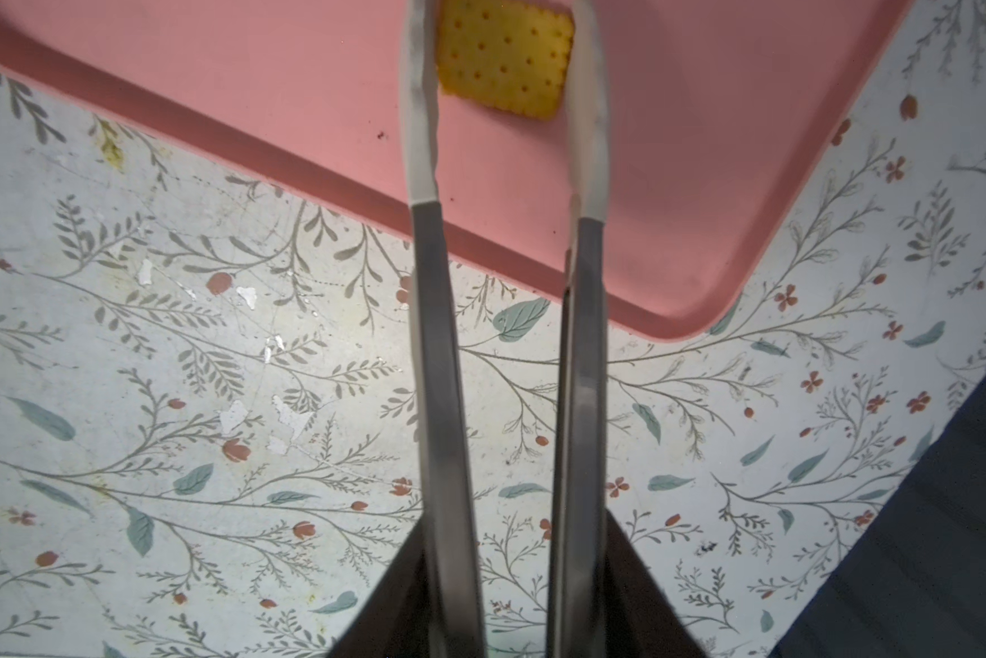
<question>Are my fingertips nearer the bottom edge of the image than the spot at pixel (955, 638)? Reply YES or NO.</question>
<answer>NO.</answer>
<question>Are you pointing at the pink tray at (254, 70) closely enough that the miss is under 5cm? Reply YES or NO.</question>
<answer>NO.</answer>
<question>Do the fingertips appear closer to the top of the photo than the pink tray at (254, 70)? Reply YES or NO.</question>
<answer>NO.</answer>
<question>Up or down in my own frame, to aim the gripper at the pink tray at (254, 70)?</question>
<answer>Up.</answer>
